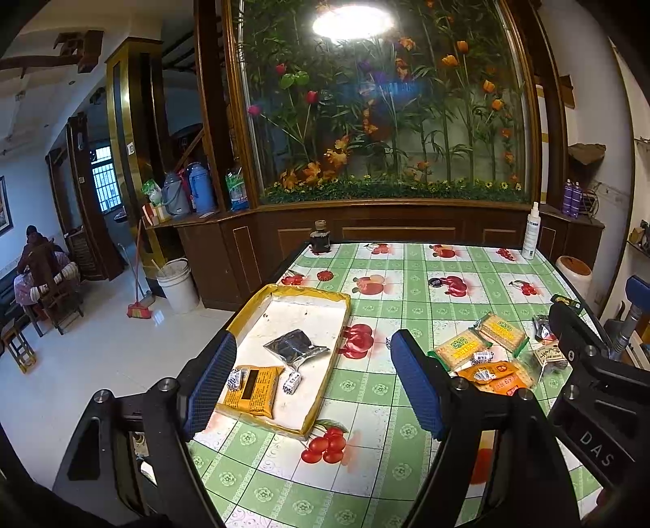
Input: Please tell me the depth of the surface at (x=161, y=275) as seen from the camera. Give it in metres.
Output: about 1.842 m
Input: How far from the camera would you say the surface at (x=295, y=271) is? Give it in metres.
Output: about 0.688 m
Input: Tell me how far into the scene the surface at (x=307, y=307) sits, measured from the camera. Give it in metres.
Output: about 0.525 m
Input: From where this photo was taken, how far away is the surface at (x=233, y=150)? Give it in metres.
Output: about 1.606 m
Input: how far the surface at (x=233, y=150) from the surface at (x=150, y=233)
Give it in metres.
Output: about 1.033 m
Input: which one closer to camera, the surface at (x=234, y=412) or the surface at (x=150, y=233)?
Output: the surface at (x=234, y=412)
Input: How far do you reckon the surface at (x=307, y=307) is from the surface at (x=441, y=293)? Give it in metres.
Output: about 0.302 m
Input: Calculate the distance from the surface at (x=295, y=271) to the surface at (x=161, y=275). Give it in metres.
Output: about 1.689 m
